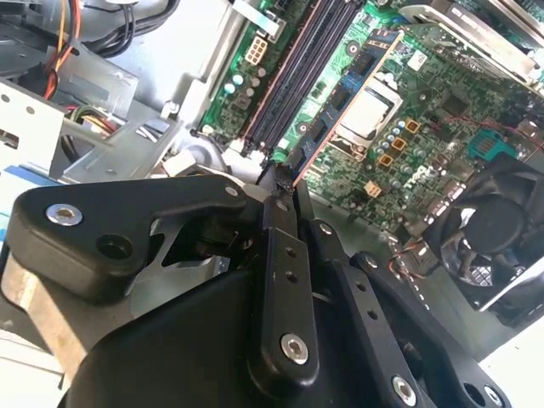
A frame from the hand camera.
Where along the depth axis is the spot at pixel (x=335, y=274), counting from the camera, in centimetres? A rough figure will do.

Depth: 9 cm.

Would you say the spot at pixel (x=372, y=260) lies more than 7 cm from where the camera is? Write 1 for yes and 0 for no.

1

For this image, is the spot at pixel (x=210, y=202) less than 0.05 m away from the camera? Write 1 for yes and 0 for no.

0

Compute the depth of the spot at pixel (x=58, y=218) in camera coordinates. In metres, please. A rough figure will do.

0.07 m.

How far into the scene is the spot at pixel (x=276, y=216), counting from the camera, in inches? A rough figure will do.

Depth: 5 in.

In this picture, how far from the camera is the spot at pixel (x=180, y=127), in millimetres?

Roughly 296 mm from the viewpoint.

